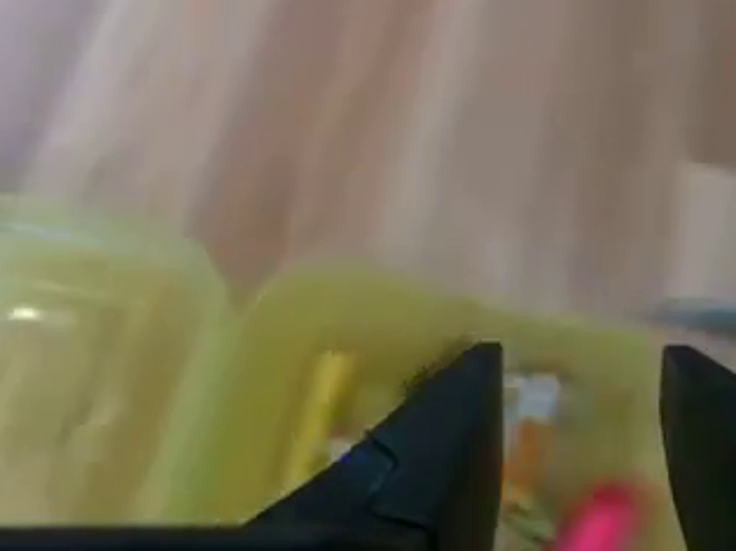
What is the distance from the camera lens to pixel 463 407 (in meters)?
0.083

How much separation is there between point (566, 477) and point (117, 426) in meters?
0.140

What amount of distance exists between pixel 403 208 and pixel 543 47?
0.085 metres

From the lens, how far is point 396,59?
0.286 metres

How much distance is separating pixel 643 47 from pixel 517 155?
69 millimetres

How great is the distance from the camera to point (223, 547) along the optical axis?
0.037 m

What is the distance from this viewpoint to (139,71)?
0.296m

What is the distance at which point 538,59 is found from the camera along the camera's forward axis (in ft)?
0.916

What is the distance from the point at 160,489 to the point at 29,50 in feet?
0.553

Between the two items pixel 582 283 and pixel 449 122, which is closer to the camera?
pixel 582 283

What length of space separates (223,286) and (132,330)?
0.102ft

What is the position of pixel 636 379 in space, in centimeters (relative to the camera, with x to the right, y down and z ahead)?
(8.7, 3.4, 23.6)

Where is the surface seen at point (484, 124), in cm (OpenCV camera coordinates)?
(4.3, -5.5, 27.3)

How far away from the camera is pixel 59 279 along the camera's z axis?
0.895ft

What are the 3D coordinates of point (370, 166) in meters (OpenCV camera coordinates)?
(0.002, -0.039, 0.273)

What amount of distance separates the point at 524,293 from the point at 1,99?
19.9cm

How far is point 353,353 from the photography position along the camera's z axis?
249 millimetres

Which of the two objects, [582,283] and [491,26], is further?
[491,26]

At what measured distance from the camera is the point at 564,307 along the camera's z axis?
0.249m

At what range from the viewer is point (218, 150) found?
28.2cm
